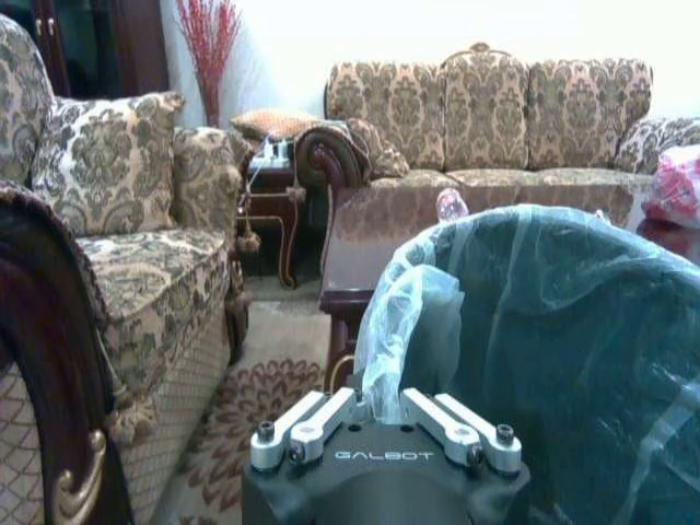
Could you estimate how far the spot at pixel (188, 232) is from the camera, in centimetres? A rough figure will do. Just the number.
113

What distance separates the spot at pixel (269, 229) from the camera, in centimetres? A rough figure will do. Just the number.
199

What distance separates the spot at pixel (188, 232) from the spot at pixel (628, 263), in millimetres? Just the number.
1150

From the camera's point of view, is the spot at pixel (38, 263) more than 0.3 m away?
yes

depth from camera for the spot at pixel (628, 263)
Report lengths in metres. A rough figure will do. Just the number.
0.23

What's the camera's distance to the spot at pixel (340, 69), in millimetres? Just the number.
2307

